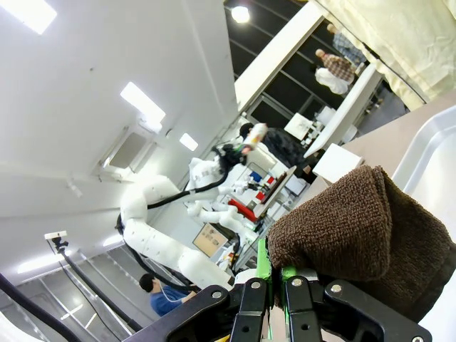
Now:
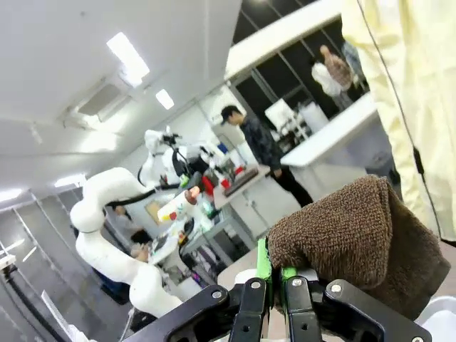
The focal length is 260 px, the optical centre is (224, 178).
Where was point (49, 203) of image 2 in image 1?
[100, 262]
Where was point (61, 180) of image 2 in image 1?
[108, 239]
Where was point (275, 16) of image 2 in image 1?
[267, 37]
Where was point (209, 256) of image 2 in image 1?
hidden
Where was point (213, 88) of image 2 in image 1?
[231, 123]
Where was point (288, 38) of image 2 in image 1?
[284, 54]
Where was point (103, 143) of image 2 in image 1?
hidden
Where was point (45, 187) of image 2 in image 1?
[94, 248]
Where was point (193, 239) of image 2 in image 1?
[242, 252]
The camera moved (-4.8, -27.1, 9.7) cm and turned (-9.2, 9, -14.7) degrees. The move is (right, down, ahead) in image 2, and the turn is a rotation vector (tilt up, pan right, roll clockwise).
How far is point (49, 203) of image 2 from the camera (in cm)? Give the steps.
Match in image 1: (100, 262)
Lens distortion: too large to triangulate
Estimated depth ≈ 351.3 cm
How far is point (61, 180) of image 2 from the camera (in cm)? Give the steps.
Match in image 1: (108, 239)
Lens distortion: too large to triangulate
Estimated depth ≈ 386.3 cm
